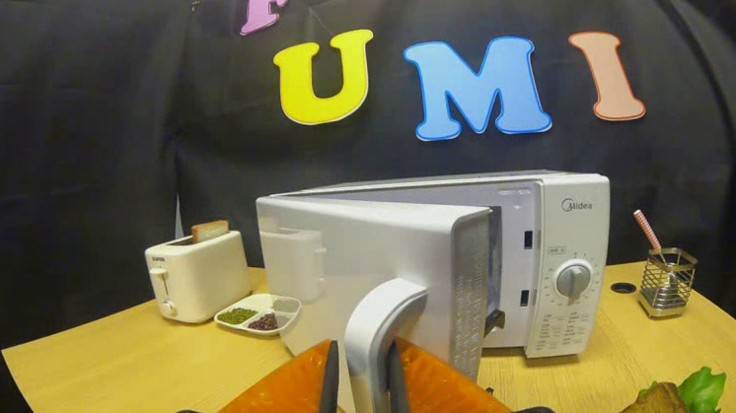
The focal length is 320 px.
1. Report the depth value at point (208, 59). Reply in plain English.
Somewhere near 95.7 centimeters.
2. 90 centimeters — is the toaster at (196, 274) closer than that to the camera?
Yep.
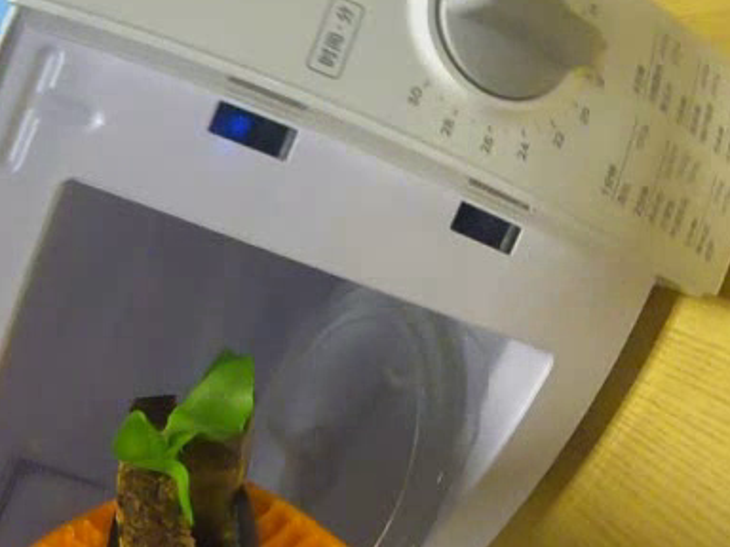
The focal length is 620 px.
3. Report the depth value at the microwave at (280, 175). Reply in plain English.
Somewhere near 16.5 centimeters.
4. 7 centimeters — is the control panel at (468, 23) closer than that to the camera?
Nope.
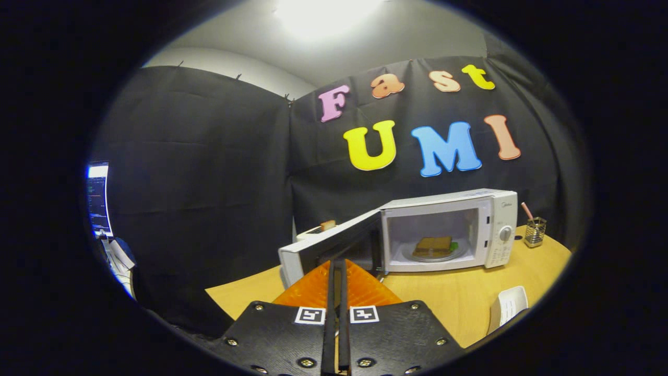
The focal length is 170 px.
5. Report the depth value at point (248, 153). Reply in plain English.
Somewhere near 89.0 centimeters.
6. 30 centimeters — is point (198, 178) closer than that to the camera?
Nope.
